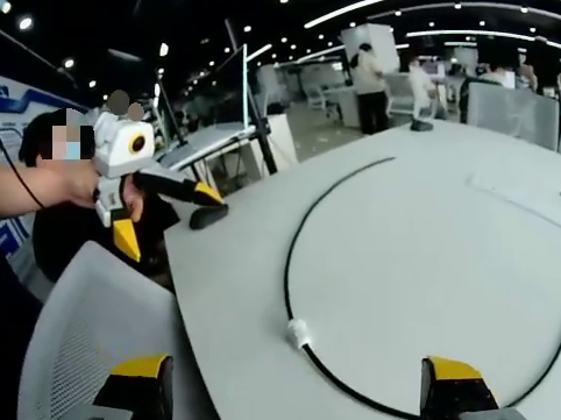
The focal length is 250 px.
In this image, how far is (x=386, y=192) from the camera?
46.2cm

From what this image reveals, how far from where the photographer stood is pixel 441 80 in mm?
2496

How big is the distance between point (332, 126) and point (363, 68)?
65.80 inches

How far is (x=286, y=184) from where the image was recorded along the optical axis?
0.62 metres

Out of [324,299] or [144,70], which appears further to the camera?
[144,70]

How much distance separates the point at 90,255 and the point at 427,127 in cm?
105.4

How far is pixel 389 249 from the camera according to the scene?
1.053 ft

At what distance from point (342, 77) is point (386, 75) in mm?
2825

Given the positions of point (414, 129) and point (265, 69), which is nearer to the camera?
point (414, 129)

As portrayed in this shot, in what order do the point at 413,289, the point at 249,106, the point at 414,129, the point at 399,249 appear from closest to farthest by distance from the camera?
the point at 413,289 < the point at 399,249 < the point at 249,106 < the point at 414,129

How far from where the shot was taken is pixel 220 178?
8.902 feet

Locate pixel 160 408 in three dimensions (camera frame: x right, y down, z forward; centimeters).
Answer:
(-4.2, 6.5, 5.5)

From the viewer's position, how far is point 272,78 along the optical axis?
193.09 inches

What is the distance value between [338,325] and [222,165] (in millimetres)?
2627

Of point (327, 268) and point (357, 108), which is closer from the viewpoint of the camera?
point (327, 268)

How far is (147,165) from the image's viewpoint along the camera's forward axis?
304mm

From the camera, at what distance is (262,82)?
16.035ft

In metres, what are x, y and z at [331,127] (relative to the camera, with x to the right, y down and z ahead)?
(0.914, -1.544, 4.312)

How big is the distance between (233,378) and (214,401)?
34 mm

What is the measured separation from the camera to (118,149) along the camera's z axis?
243 mm

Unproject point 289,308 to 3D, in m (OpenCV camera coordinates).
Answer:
(0.010, 0.116, 0.273)

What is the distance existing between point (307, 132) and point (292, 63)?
6.326 feet

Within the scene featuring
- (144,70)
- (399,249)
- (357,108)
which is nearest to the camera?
(399,249)
